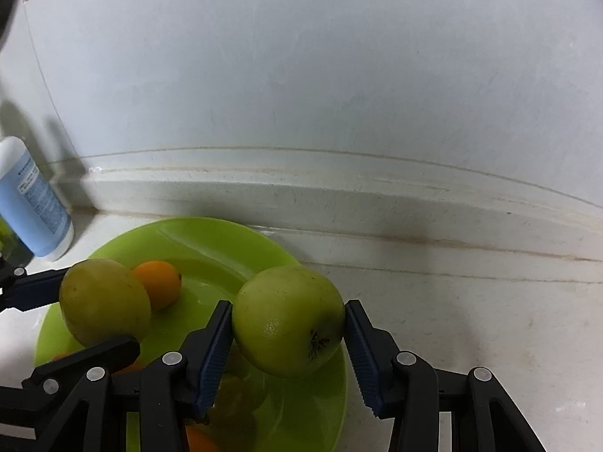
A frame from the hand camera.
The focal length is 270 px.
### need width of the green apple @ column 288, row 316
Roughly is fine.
0.05 meters

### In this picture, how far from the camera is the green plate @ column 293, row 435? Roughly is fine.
0.11 meters

